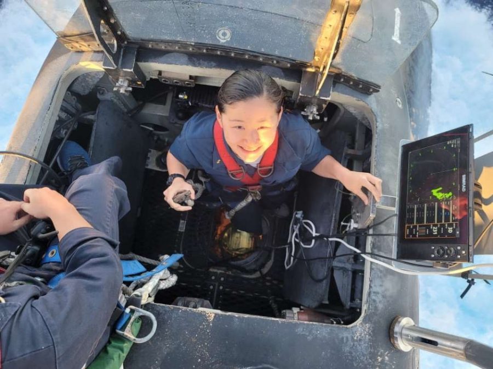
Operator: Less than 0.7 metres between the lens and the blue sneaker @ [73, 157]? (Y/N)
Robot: N
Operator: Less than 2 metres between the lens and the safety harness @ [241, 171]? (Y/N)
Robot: Y
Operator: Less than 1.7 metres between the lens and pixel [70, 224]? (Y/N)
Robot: Y
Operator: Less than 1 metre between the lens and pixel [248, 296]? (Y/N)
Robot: N
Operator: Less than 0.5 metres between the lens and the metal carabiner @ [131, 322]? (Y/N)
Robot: N
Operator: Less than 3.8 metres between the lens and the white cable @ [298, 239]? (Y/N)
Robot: Y
